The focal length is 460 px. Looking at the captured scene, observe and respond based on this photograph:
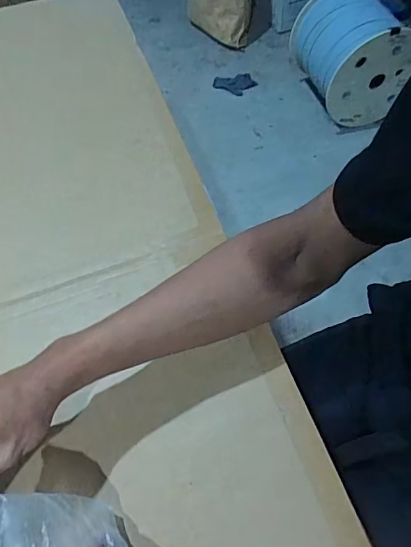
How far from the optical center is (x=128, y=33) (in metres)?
0.758

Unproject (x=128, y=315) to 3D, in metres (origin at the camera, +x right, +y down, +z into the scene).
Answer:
(-0.066, 0.036, 0.395)

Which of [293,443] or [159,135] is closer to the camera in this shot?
[293,443]

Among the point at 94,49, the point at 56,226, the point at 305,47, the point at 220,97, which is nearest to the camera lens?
the point at 56,226

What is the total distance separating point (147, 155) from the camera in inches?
24.07

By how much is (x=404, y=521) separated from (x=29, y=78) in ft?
2.540

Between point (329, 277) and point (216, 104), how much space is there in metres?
1.453

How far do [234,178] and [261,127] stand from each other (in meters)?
0.250

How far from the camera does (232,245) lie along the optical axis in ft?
1.361

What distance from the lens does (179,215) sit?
0.564 metres

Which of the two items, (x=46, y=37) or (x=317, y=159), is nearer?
(x=46, y=37)

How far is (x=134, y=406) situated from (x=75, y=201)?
293 mm

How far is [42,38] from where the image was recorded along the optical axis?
0.754m

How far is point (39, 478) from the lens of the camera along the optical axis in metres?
0.428

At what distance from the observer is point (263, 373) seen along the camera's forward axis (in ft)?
1.484

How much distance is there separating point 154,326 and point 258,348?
0.394 feet

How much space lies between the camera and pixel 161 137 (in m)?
0.622

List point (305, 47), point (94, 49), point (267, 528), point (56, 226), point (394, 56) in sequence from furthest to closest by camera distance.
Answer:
point (305, 47)
point (394, 56)
point (94, 49)
point (56, 226)
point (267, 528)

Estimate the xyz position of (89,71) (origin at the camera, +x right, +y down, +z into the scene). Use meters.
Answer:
(-0.182, -0.318, 0.720)

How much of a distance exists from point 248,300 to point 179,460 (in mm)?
157

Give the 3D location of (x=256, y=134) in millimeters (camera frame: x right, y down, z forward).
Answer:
(180, -490, 1617)

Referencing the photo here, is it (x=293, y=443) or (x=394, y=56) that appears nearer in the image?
(x=293, y=443)

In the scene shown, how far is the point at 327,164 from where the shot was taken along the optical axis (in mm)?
1540
